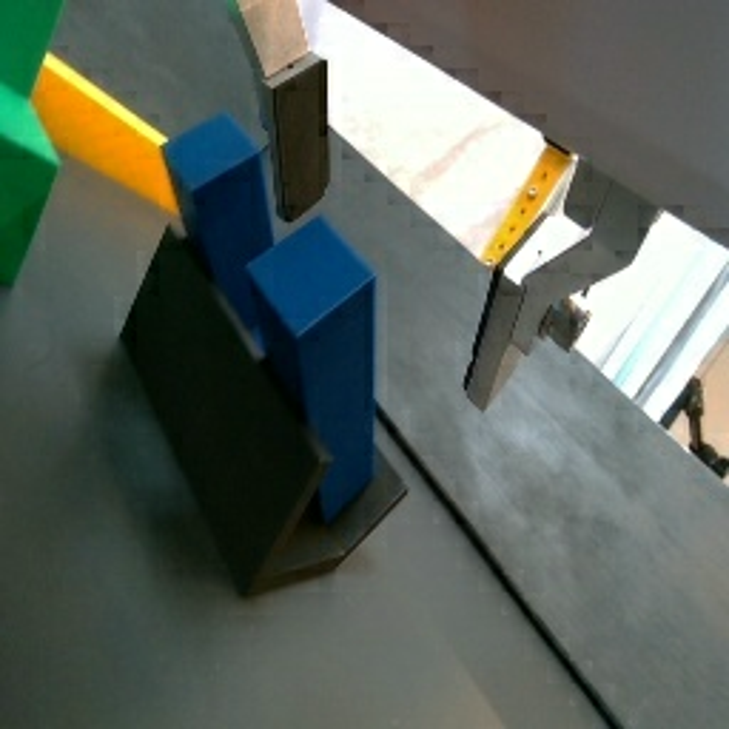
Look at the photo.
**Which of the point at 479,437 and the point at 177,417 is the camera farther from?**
The point at 479,437.

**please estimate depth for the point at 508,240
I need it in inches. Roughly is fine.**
21 in.

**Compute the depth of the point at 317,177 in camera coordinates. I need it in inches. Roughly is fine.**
6 in.

